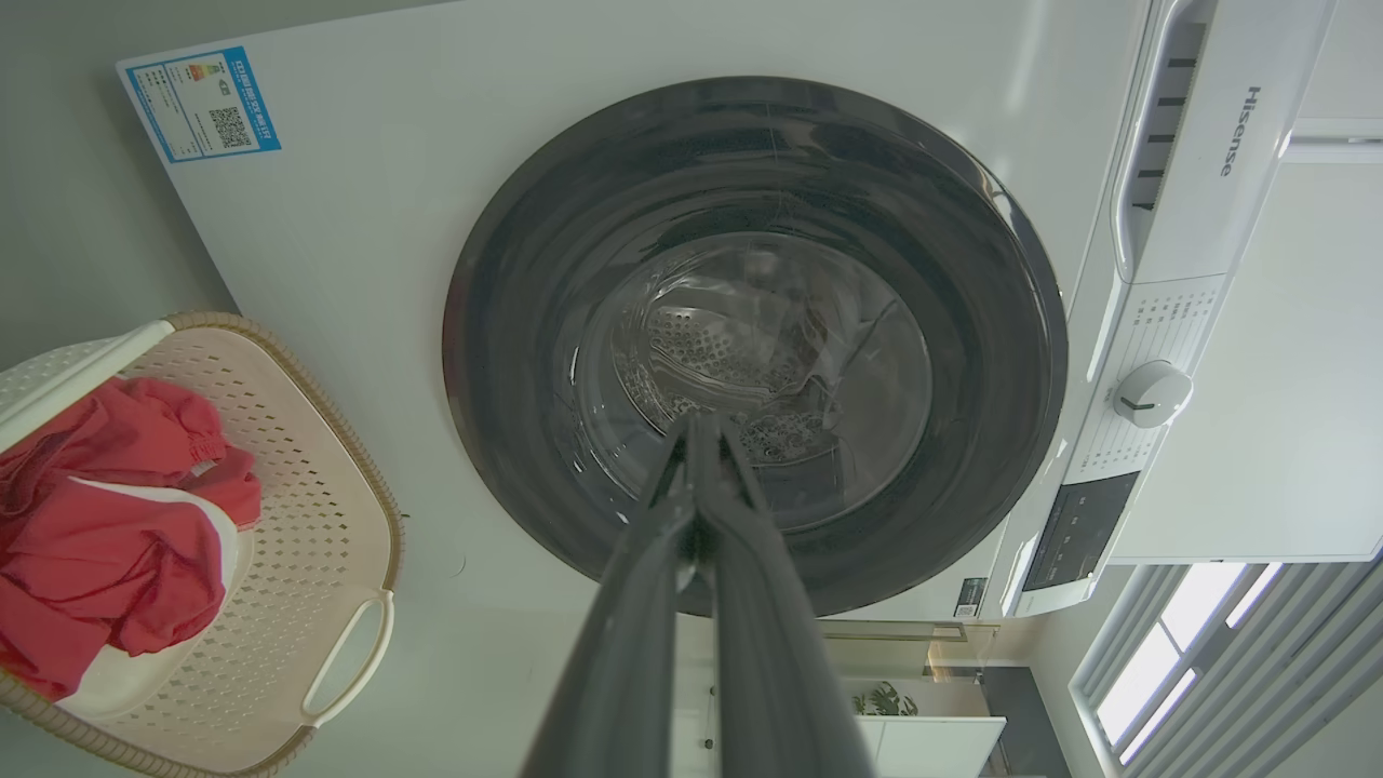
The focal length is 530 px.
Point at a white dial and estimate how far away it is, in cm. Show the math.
Location: (1154, 390)
Edge pixels: (1128, 419), (1177, 369)
Apparent span = √((1177 - 1128)² + (419 - 369)²) = 70 px
True span ≈ 5.3 cm
Distance = focal length · true span / apparent span = 530 · 5.3 / 70 = 40.1 cm
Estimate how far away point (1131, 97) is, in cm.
32.6
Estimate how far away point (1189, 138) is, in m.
0.336
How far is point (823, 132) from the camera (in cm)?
32.6
